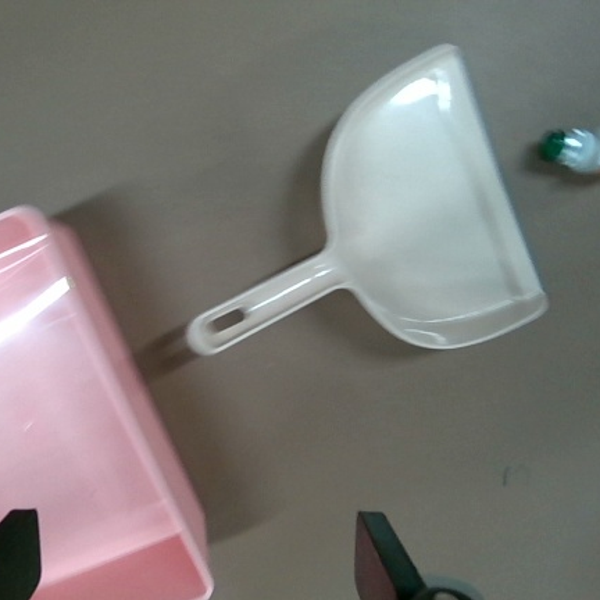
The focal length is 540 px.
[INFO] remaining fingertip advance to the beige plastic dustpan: 12.0 inches
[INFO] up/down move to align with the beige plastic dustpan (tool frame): up: 4.6 inches
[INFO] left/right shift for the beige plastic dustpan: right: 6.9 inches
